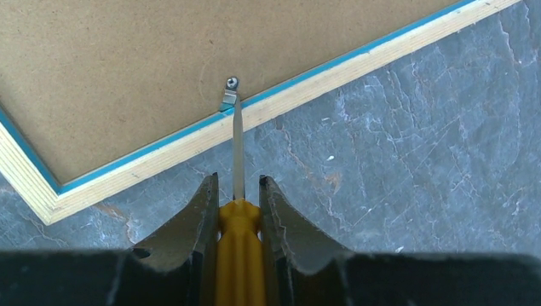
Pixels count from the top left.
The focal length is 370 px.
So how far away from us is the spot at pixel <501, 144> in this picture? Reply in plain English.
349 mm, roughly.
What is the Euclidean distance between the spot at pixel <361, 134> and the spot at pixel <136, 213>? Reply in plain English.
Best guess: 170 mm.
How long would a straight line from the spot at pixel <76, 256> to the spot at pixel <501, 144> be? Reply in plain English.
Straight line: 390 mm.
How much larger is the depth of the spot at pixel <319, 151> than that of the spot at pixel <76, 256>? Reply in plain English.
The gap is 238 mm.
